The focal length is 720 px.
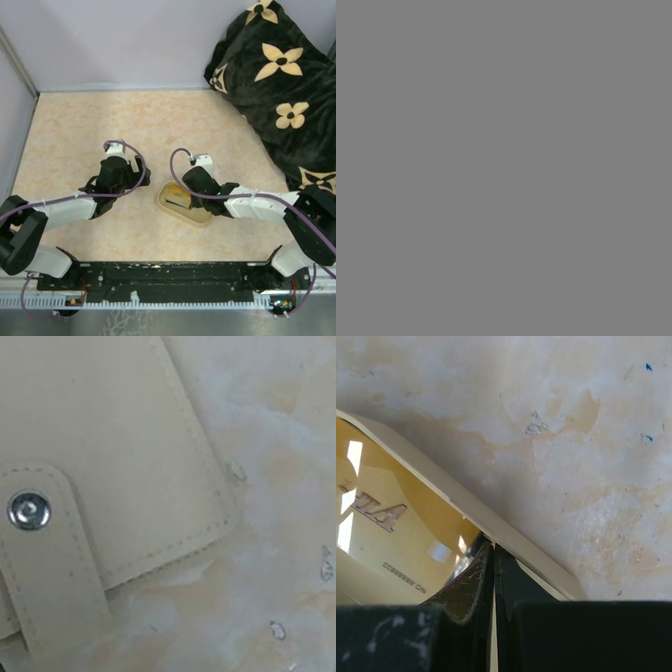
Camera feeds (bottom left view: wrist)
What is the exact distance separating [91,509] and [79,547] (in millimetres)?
12

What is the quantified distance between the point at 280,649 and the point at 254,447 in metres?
0.060

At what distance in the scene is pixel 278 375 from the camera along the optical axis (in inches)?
8.81

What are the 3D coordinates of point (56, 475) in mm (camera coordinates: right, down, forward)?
(-27, -6, 177)

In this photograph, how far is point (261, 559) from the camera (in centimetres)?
20.9

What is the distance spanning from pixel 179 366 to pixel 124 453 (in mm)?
42

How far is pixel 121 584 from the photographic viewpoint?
18.2cm

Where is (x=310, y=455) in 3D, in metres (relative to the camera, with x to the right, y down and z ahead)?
(0.043, -0.014, 0.220)

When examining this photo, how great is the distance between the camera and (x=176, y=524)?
7.44 inches

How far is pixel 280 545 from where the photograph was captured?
211mm

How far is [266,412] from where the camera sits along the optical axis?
0.722 feet

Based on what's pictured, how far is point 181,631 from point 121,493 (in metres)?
0.042

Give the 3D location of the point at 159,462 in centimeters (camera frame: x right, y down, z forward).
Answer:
(-0.2, -1.0, 19.0)

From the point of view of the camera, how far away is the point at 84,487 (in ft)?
0.601

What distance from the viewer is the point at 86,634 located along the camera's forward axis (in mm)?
174

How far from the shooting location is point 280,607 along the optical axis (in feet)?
0.677

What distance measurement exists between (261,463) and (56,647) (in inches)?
3.30
